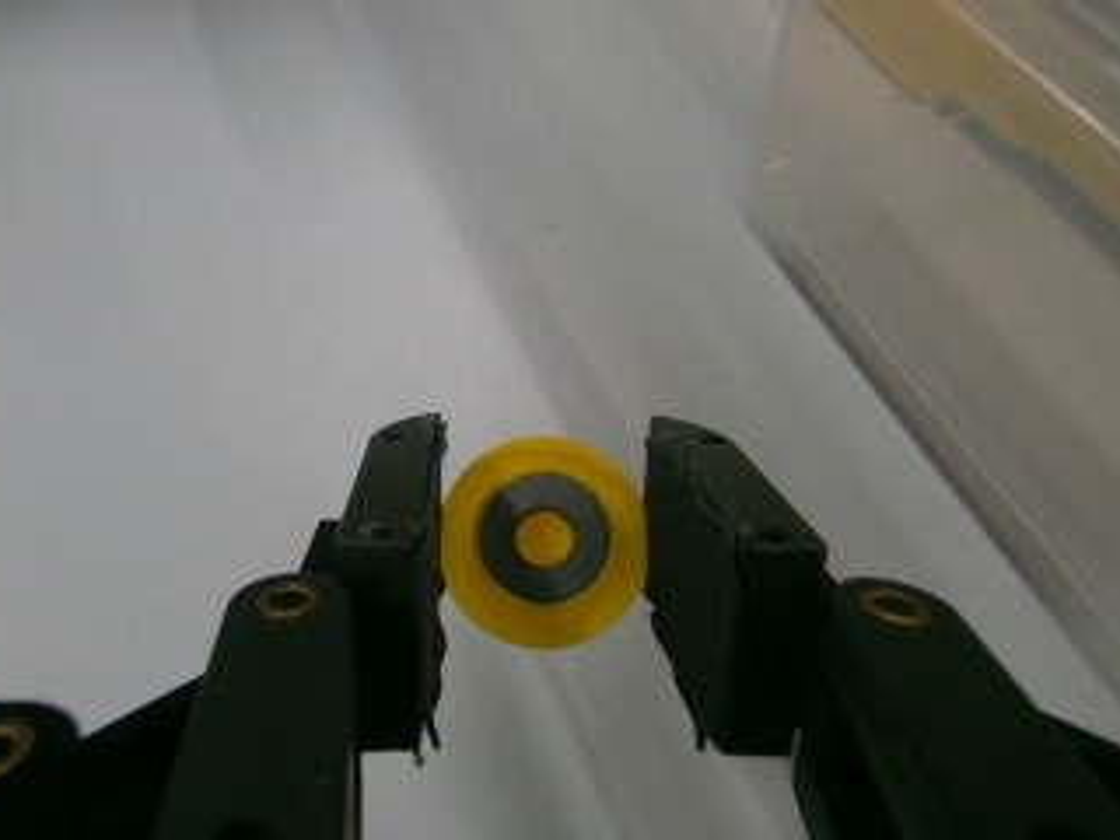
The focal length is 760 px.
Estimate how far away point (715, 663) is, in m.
0.07
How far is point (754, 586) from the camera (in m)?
0.07
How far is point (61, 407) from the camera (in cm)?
18.0
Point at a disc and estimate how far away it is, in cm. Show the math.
Location: (544, 512)
Edges: (544, 439), (544, 645)
Size in the image = 645 - 439 = 206 px
True size ≈ 2.3 cm
Depth = focal length · true size / size in the image = 760 · 2.3 / 206 = 8.5 cm
